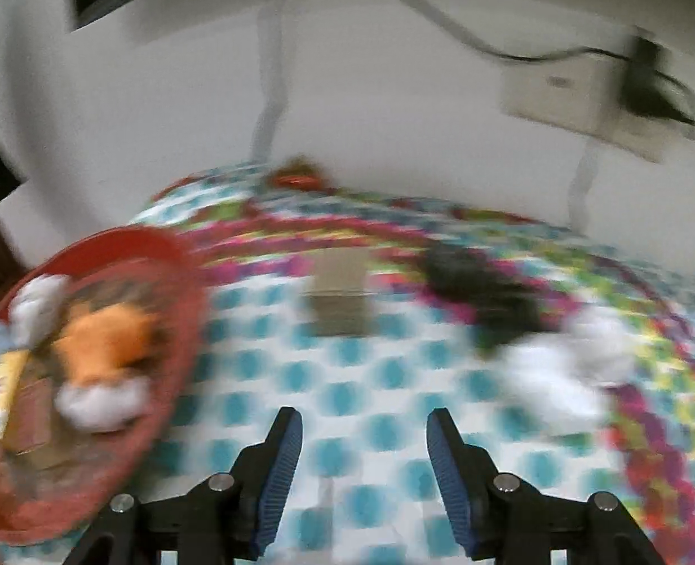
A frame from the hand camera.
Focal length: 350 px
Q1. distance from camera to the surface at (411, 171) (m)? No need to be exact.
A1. Approx. 0.37 metres.

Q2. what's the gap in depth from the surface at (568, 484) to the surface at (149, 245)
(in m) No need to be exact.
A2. Approx. 0.18 metres.

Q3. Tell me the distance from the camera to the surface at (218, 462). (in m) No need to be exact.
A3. Approx. 0.17 metres.

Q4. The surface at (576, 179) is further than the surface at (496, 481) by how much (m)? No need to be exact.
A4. Approx. 0.22 metres.

